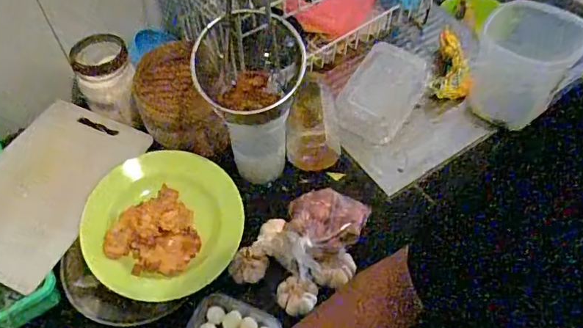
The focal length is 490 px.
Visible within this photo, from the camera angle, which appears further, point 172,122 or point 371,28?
point 371,28

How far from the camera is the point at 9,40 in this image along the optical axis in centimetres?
74.1

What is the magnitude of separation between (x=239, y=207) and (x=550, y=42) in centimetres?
54.6

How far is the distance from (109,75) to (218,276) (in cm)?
35.5

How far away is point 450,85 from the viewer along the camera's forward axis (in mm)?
858

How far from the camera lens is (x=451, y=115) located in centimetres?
85.4

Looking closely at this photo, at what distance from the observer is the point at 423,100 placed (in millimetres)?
857

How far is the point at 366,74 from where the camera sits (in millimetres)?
860

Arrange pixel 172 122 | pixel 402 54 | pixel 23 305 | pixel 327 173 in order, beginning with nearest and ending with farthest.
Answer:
pixel 23 305, pixel 172 122, pixel 327 173, pixel 402 54

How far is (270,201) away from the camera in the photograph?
0.807m

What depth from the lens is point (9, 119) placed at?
0.799m

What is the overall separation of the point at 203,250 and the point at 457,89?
1.650 feet

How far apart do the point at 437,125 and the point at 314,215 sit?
303 millimetres

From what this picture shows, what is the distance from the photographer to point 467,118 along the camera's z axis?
851 mm

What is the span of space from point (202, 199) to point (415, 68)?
1.473ft

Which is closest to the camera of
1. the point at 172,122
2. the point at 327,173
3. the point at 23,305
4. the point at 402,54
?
the point at 23,305

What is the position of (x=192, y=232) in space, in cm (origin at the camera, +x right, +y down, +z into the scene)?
(-13.7, 9.4, 67.7)

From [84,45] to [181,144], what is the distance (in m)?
0.215

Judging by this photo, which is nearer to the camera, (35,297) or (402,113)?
(35,297)

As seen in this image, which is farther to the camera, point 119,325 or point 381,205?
point 381,205

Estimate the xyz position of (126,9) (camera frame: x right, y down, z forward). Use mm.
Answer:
(-300, -280, 861)

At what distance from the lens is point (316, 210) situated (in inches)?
26.97

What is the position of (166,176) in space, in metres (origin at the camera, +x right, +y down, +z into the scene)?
(-0.182, 0.018, 0.705)
